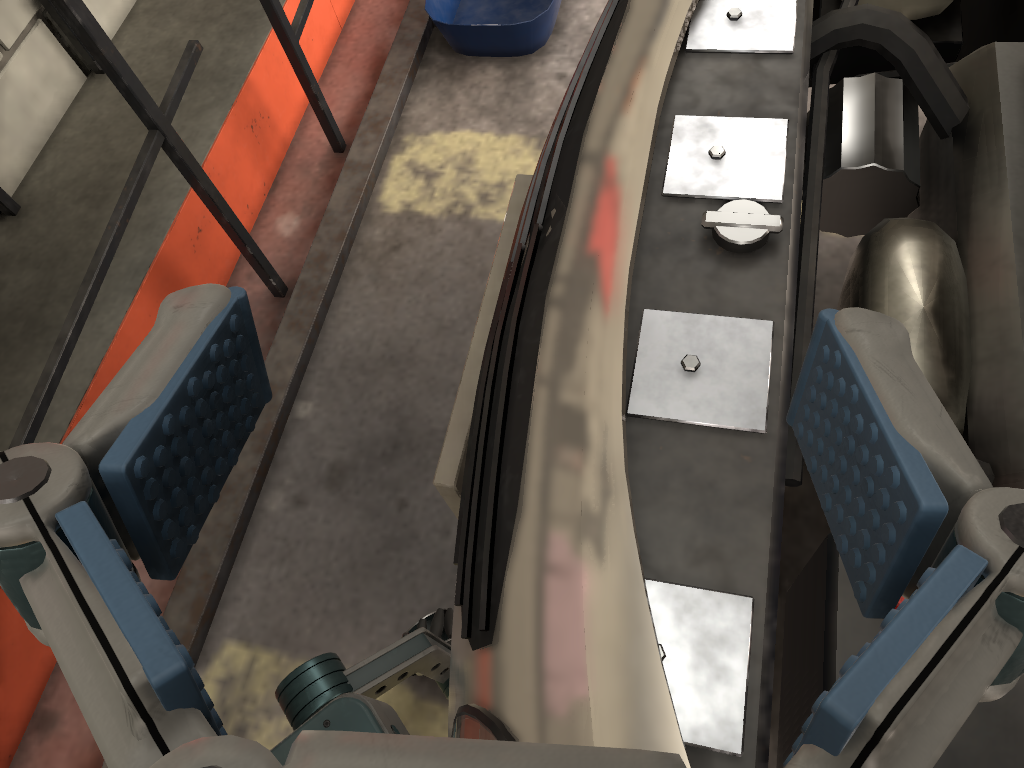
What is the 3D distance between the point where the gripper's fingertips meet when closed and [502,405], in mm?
454

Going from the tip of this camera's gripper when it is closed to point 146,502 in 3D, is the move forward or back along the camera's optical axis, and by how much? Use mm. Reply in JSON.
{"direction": "back", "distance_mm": 34}

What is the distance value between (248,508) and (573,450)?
1068mm

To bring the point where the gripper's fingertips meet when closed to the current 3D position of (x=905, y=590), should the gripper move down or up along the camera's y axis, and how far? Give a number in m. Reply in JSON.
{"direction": "down", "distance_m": 0.036}

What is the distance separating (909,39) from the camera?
697mm

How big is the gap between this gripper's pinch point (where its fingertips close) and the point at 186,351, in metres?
0.056

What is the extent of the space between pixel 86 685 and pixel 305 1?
1.808m

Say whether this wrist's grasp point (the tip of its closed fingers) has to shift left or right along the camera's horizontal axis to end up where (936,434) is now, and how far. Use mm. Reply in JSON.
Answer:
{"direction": "right", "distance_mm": 54}

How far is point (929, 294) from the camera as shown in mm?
616

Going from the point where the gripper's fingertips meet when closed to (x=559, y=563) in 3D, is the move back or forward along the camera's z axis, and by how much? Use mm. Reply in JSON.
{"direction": "forward", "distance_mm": 348}

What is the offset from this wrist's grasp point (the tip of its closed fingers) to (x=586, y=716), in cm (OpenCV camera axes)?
(3.9, 19.3, 29.2)

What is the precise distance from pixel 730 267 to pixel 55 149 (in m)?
1.672

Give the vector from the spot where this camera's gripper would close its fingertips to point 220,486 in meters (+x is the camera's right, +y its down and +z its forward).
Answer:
(-0.051, 0.023, -0.011)

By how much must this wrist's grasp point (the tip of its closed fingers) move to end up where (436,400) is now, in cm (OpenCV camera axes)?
(-15.1, 3.8, 135.5)

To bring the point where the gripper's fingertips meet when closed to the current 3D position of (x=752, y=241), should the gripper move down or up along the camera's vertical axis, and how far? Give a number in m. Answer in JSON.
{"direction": "up", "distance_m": 0.101}

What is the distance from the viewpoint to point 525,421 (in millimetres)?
563

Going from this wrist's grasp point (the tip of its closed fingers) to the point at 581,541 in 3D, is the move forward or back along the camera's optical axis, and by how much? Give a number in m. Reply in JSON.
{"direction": "forward", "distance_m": 0.342}

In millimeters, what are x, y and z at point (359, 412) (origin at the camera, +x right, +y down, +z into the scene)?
(-302, 56, 1505)

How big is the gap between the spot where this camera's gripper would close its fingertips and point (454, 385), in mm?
1369

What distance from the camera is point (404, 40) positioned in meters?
1.954
